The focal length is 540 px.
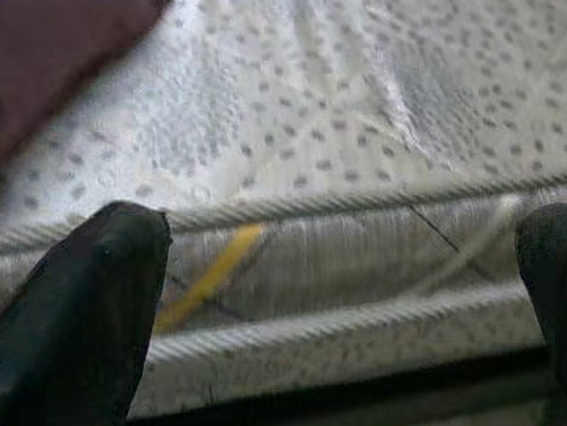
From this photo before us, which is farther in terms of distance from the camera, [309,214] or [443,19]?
[443,19]

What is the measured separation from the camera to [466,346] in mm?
396

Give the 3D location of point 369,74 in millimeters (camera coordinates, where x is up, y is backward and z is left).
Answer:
(88, -337, -55)

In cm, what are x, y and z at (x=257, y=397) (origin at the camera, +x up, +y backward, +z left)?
(-14.0, -41.4, 1.9)

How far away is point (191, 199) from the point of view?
0.273 meters

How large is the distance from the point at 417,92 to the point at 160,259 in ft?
0.879

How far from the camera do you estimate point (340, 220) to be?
278 mm

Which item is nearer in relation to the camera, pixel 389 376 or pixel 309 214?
pixel 309 214

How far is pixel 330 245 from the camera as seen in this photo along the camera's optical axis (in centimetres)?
27.9

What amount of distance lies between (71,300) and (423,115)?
0.285 m

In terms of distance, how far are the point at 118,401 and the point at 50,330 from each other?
25mm

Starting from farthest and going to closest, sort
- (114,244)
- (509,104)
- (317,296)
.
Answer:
(509,104), (317,296), (114,244)

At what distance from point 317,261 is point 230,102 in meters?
0.107

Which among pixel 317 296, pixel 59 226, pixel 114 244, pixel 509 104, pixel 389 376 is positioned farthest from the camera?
pixel 389 376

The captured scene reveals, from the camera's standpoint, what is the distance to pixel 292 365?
357 millimetres

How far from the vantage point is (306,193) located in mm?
281

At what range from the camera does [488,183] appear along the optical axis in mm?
295

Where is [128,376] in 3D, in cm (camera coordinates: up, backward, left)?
(-2.6, -8.6, 2.4)

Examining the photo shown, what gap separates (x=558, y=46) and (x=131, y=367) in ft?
1.258

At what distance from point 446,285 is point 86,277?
0.269 m

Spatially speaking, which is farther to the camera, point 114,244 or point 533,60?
point 533,60

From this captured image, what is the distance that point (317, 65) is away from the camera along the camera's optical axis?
13.31 inches

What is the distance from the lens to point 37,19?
0.978 ft
